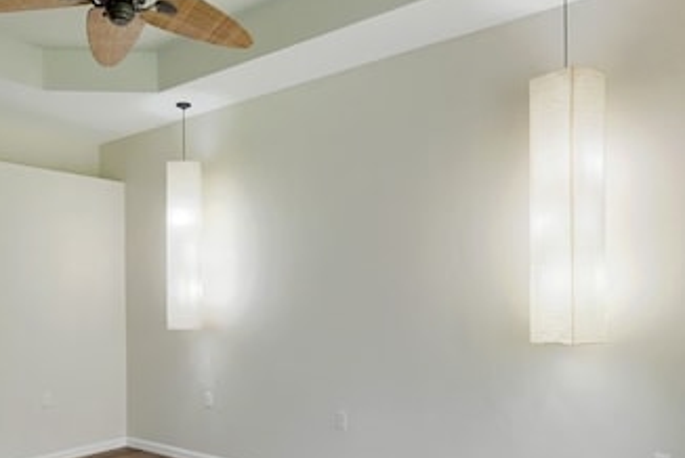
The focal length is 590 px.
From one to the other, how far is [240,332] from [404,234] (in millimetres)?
1563

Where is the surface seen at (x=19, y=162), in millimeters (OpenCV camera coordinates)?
(-2844, -581, 4964)

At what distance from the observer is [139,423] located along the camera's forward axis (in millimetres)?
5088

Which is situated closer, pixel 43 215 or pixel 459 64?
pixel 459 64

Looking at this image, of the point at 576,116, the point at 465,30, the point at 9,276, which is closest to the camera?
the point at 576,116

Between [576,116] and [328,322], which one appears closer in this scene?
[576,116]

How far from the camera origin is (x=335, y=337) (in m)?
4.07

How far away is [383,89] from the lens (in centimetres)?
405

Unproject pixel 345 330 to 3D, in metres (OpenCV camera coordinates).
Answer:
(0.01, 0.71, 4.03)

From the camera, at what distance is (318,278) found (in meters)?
4.18

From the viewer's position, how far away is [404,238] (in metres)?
3.87

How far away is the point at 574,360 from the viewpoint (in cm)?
324

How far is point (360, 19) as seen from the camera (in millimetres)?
3524

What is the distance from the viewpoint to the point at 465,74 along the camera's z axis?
3754mm

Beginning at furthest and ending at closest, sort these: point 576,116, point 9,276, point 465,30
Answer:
point 9,276 > point 465,30 > point 576,116

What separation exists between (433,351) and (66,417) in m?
3.22

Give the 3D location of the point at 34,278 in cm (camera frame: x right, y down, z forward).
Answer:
(-257, 41, 460)

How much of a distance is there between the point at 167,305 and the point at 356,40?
2.59 metres

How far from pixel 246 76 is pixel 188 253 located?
4.62ft

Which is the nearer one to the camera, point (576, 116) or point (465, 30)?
point (576, 116)

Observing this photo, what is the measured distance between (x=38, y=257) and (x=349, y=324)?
270 cm

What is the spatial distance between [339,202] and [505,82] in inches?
48.9

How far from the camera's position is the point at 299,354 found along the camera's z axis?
13.8 feet
